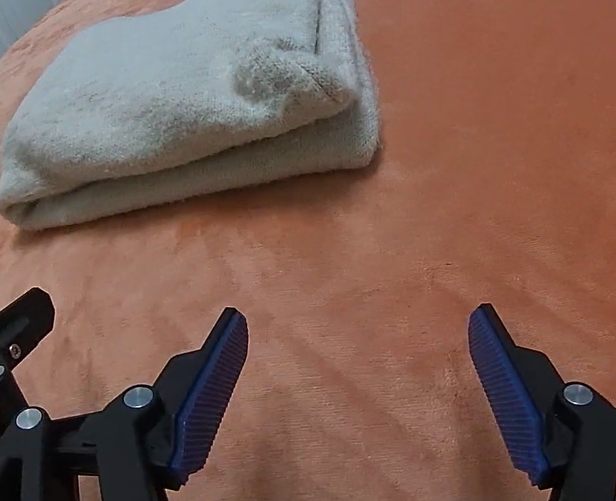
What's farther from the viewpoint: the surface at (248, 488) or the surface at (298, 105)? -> surface at (298, 105)
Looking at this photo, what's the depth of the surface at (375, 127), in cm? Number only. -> 19.8
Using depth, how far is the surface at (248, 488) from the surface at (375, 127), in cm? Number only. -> 17.6
